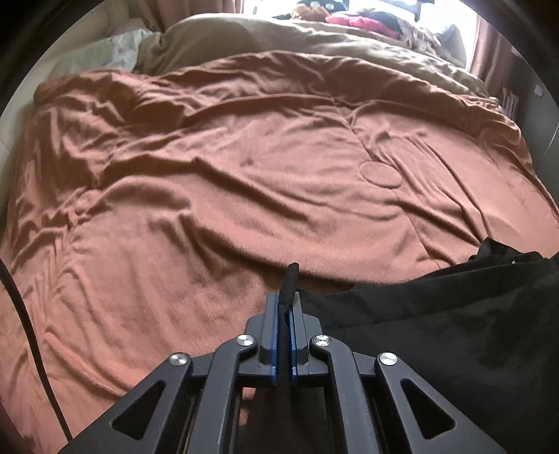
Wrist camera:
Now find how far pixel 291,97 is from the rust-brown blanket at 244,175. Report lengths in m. I'd say 0.206 m.
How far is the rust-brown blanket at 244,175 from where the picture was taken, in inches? Depth: 8.3 in.
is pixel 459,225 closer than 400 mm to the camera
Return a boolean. True
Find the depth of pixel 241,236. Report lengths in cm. The depth is 16.4 cm.
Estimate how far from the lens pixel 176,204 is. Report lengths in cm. Estimated at 18.6 cm.
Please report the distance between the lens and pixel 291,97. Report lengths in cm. Approximately 30.4 cm.
